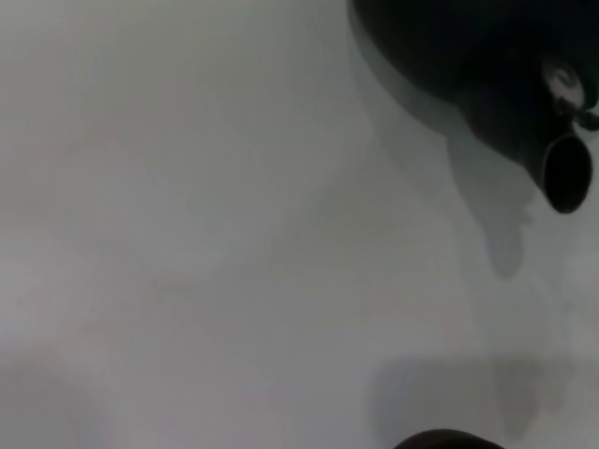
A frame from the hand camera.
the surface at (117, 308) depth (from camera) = 7.8 inches
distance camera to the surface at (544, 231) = 9.0 inches
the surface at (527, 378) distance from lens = 8.5 inches
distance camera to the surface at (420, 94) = 9.1 inches
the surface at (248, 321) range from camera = 8.1 inches
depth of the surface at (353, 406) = 8.1 inches
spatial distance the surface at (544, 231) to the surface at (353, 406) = 4.1 inches
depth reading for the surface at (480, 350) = 8.5 inches
